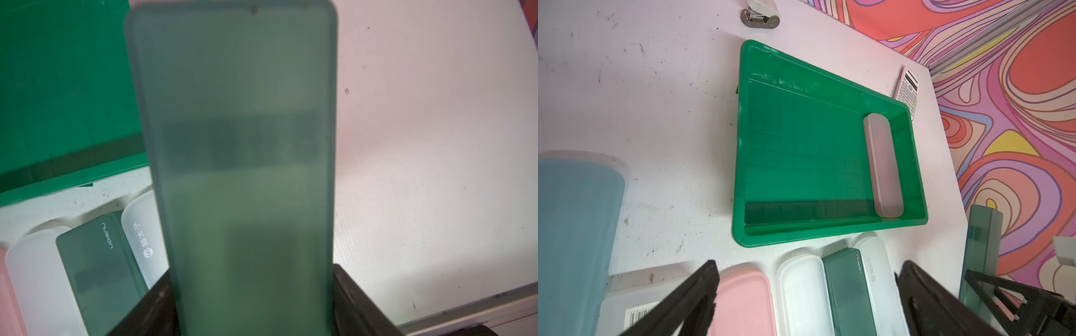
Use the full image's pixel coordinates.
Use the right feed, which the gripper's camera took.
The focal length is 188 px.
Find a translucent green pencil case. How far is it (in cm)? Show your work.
Location: (980, 247)
Edges: (963, 262), (997, 265)
Size in pixels = √((997 − 963)² + (265 − 262)²) = 34 px
Physical size ≈ 5.1 cm
Distance from the camera = focal length × physical size ÷ size in pixels = 188 × 5.1 ÷ 34 = 28.2 cm
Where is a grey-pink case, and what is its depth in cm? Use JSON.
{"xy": [882, 166], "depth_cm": 39.7}
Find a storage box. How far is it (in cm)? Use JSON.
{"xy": [829, 232], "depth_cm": 25.3}
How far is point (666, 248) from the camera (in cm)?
21.1
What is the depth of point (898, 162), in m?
0.426
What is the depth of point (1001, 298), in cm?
28.8
